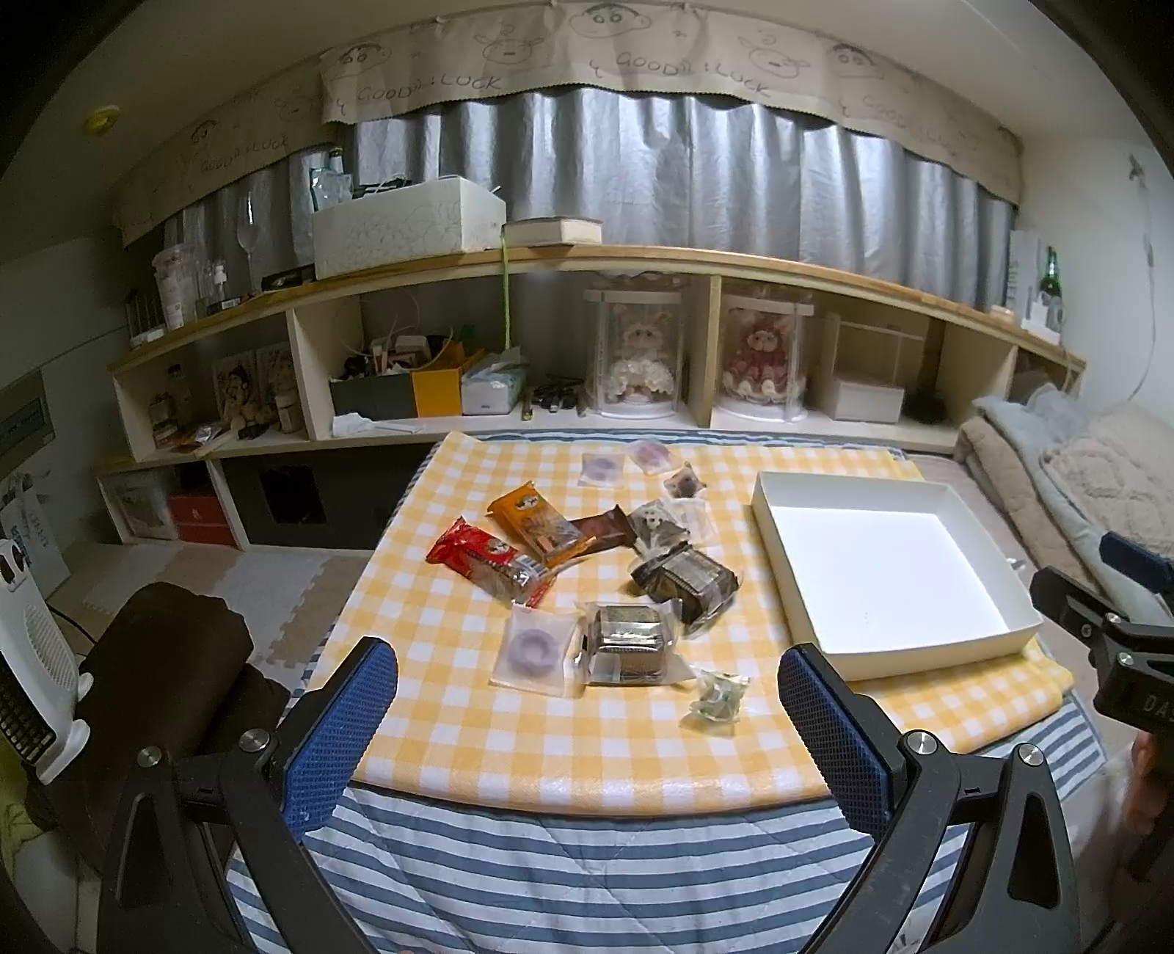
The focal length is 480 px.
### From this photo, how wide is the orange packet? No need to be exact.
5 centimetres.

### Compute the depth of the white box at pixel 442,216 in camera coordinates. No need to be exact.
55 centimetres.

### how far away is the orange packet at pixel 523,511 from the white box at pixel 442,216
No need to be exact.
44 centimetres.

